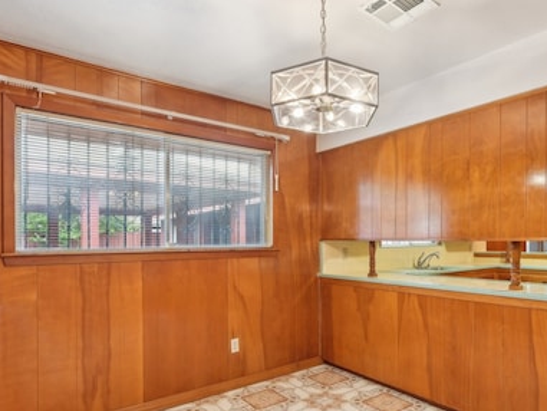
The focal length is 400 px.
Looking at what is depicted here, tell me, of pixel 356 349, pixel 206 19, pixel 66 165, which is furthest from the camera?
pixel 356 349

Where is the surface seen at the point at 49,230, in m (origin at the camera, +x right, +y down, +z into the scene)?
(-1.49, 0.18, 2.83)

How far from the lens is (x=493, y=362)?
2.47 meters

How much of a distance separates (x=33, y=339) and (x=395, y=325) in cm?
263

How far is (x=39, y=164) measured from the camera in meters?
2.84

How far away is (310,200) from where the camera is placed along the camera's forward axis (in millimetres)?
4075

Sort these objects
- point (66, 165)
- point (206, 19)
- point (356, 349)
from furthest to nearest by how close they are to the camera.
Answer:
point (356, 349)
point (66, 165)
point (206, 19)

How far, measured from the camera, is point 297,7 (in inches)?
89.6

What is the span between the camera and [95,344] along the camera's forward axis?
286 cm

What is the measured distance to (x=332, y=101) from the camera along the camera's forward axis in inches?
71.6

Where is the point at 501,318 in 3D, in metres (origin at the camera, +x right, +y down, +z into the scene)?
(1.51, 0.75, 2.45)

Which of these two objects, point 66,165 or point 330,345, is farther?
point 330,345

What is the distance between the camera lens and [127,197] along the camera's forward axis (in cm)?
312

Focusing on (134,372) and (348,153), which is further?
(348,153)

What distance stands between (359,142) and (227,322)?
2021 millimetres

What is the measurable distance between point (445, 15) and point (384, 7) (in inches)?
15.0

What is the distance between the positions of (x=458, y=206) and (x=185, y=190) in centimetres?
216

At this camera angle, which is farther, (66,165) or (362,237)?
(362,237)

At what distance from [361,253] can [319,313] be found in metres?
0.80

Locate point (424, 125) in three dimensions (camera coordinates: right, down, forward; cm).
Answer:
(121, -63, 314)

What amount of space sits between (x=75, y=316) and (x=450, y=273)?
3.45m

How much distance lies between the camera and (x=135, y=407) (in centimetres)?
296

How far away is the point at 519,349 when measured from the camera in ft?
7.69
